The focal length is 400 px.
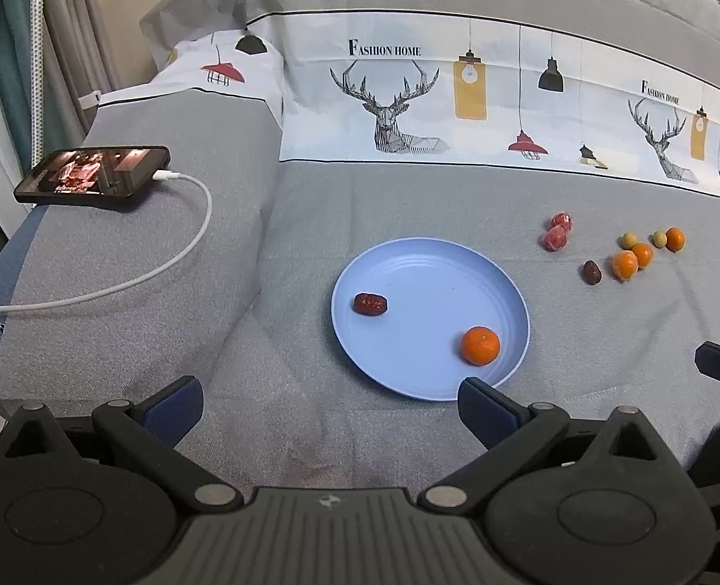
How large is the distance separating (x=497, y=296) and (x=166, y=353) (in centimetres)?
32.0

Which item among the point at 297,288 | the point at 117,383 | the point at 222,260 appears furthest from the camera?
the point at 297,288

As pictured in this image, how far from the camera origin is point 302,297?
0.403 metres

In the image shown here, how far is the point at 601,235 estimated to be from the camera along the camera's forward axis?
482mm

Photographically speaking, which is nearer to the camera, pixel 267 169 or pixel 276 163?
pixel 267 169

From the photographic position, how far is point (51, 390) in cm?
17.1

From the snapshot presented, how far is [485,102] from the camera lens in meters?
0.618

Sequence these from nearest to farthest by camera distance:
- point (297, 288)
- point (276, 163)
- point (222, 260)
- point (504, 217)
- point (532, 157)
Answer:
point (222, 260) → point (297, 288) → point (276, 163) → point (504, 217) → point (532, 157)

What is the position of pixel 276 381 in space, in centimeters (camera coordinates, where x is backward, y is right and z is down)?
(-31.9, -6.9, 7.5)

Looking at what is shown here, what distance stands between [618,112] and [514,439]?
2.690 ft

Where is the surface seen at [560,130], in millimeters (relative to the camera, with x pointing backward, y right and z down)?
(-627, 382, -300)

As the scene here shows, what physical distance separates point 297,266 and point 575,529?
1.327ft

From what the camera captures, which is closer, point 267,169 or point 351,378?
point 351,378

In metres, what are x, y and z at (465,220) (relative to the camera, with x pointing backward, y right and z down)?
(-0.494, 0.138, -0.093)

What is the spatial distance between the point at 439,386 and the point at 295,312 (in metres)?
0.157

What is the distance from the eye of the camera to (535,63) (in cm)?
57.7

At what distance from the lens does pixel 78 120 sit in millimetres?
615

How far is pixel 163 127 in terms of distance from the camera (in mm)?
352

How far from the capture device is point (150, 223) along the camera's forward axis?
0.871 feet

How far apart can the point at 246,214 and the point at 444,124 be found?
43.8 centimetres

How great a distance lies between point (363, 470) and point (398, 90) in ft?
1.937

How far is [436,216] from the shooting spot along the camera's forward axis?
19.57 inches

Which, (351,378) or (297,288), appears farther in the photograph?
(297,288)
